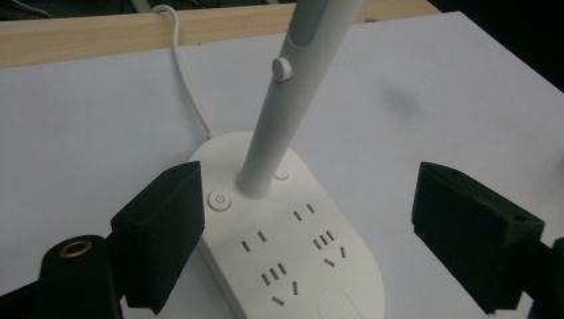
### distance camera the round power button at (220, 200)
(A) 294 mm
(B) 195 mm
(B) 195 mm

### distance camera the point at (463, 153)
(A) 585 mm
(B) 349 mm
(B) 349 mm

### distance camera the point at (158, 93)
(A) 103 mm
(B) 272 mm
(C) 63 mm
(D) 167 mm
(B) 272 mm

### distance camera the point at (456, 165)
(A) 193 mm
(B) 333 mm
(B) 333 mm

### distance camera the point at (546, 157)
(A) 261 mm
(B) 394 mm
(B) 394 mm

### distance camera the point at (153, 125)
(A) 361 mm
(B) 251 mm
(B) 251 mm

